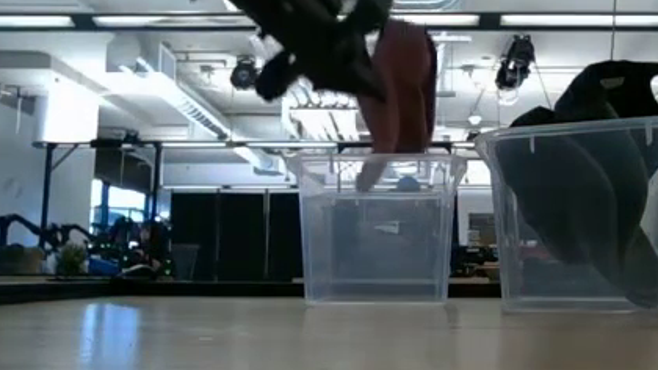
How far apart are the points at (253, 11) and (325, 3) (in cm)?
7.4
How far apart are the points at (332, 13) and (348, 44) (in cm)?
3.5
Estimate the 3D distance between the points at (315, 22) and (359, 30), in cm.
5.0
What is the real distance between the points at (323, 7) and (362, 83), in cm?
8.4
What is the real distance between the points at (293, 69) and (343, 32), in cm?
9.4
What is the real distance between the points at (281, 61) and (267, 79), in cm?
2.5
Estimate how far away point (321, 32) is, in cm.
48.7
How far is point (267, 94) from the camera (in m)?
0.56
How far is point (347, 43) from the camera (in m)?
0.50
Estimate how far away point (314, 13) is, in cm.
48.3
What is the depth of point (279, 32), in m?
0.48
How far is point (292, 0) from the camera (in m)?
0.47
